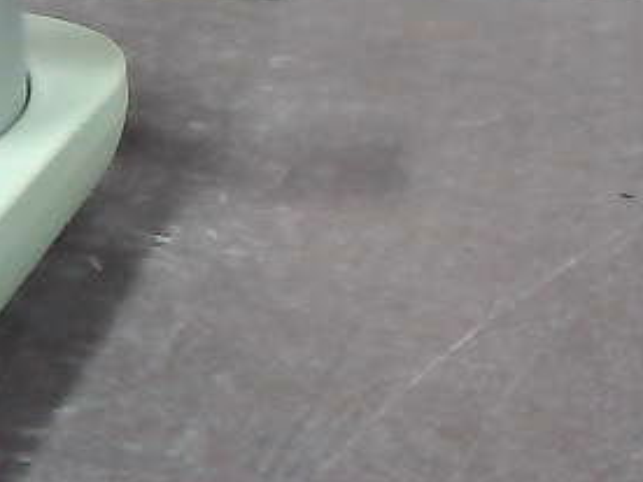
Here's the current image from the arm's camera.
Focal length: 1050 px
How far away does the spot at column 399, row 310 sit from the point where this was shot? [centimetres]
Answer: approximately 36.2 cm
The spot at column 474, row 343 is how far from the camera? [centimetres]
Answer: approximately 34.8 cm
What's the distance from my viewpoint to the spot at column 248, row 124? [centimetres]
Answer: approximately 47.9 cm
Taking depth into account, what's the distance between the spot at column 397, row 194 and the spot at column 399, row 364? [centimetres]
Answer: approximately 11.3 cm
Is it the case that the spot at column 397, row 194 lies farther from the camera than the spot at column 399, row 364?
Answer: yes
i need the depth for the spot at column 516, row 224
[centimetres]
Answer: approximately 41.8 cm
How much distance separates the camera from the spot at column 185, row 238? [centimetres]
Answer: approximately 39.4 cm
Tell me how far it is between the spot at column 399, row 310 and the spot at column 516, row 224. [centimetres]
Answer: approximately 8.2 cm
